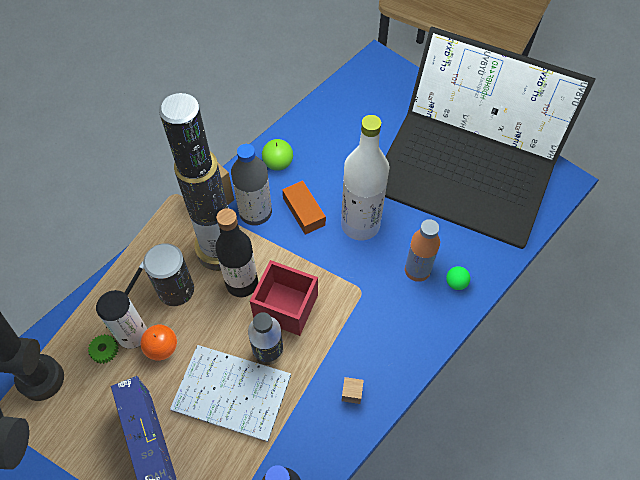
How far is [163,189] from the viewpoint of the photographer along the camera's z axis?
2131 mm

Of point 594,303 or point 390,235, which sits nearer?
point 390,235

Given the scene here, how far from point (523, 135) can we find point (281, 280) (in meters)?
0.57

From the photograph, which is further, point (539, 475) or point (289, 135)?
point (539, 475)

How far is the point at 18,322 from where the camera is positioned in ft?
6.24

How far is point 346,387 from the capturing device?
3.521ft

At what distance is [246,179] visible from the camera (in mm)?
1137

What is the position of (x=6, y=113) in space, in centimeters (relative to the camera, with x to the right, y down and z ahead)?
(-109.6, -44.2, 228.7)

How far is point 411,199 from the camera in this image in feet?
4.19

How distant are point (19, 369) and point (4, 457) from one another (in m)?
0.30

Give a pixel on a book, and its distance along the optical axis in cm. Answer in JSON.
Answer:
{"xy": [231, 393], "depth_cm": 109.0}

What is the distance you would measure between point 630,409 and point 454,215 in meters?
0.93

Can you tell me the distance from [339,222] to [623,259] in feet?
3.82

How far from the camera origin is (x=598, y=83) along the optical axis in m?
2.36

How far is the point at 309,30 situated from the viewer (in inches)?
97.96

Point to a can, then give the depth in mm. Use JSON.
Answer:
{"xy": [169, 274], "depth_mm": 1075}

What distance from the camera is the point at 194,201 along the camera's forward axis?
3.358 ft

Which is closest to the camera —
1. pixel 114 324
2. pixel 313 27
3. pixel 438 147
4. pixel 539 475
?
pixel 114 324

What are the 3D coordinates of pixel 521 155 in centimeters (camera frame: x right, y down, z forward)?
(41.0, -17.2, 133.0)
